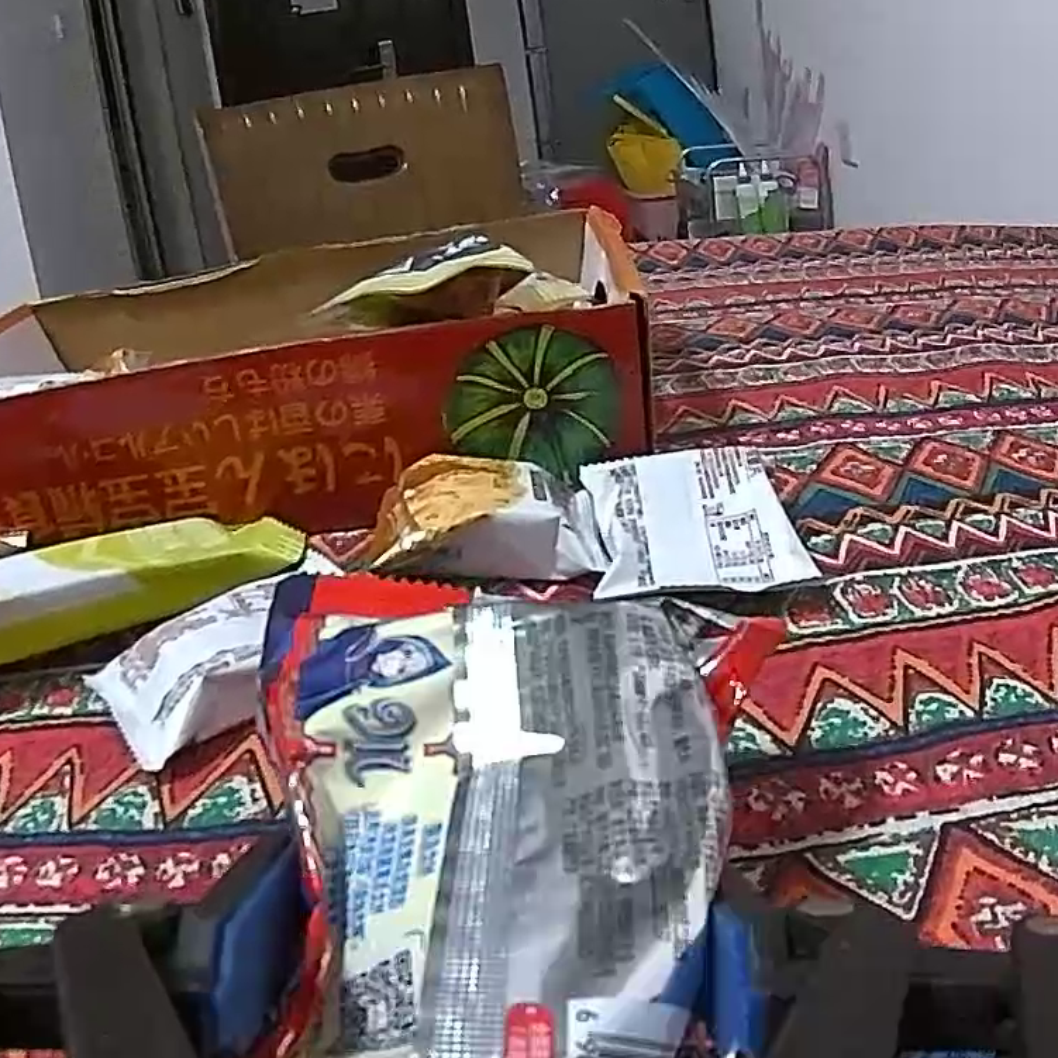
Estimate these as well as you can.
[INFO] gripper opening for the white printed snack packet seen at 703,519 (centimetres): 5.5
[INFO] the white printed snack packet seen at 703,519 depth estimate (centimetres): 30.2
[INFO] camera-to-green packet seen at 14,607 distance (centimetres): 28.8
